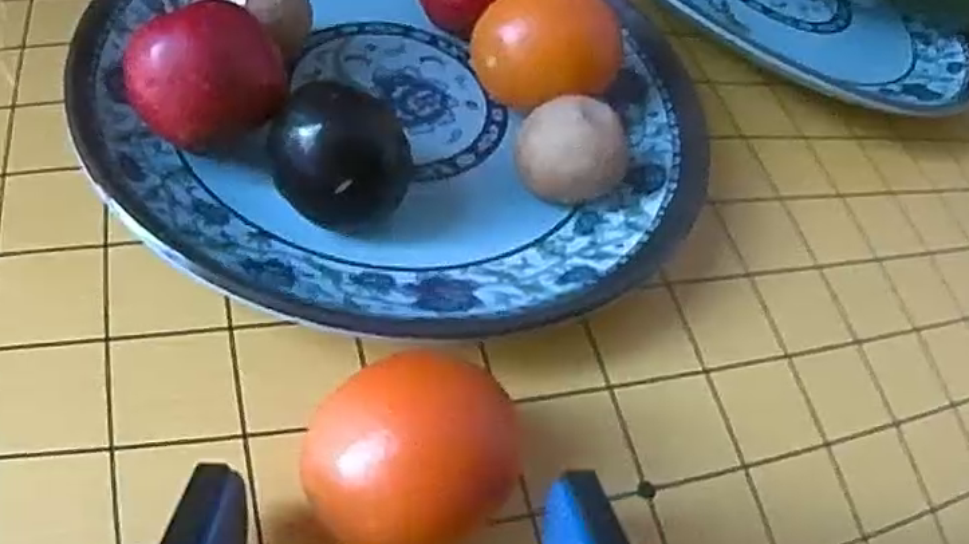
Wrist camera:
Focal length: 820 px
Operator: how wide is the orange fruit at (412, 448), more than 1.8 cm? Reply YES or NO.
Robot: YES
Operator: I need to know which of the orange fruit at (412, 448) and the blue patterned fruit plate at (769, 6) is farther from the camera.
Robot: blue patterned fruit plate
